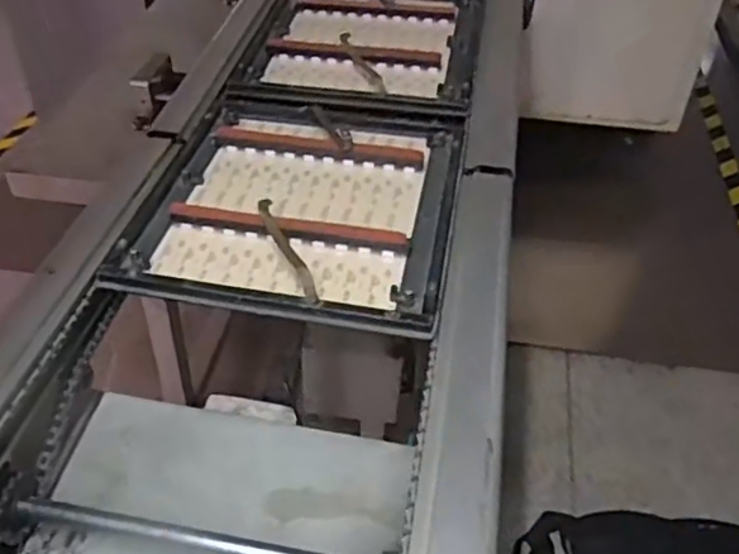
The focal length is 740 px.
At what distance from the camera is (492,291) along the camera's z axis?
1.906ft

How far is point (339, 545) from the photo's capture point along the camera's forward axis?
537 mm

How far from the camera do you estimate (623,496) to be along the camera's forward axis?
135.7 centimetres

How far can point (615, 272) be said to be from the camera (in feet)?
6.503

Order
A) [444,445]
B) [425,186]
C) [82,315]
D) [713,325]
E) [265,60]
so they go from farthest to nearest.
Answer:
[713,325]
[265,60]
[425,186]
[82,315]
[444,445]

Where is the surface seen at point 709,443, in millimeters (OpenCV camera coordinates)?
(628, 309, 1417)

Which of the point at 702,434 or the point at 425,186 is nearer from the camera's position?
the point at 425,186

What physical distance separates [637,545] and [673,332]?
115.8 centimetres

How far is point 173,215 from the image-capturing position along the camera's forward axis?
0.636m

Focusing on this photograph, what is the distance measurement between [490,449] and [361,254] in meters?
0.217

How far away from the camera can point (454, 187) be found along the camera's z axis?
0.692 metres

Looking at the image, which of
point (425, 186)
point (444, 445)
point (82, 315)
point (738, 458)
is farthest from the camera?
point (738, 458)

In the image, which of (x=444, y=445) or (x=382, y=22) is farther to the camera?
(x=382, y=22)

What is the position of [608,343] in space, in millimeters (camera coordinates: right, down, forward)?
(603, 169, 1922)

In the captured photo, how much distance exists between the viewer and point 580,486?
1362mm

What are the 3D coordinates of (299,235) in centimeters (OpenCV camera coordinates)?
(-6.1, -3.5, 63.2)

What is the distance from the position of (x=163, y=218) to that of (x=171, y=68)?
0.421 meters

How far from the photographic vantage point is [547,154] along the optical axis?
7.581 ft

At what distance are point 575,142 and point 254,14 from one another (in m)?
1.498

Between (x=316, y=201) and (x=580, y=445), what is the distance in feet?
3.085

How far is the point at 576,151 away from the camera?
2.253m

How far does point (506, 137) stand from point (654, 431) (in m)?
0.903

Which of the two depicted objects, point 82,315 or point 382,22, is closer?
point 82,315
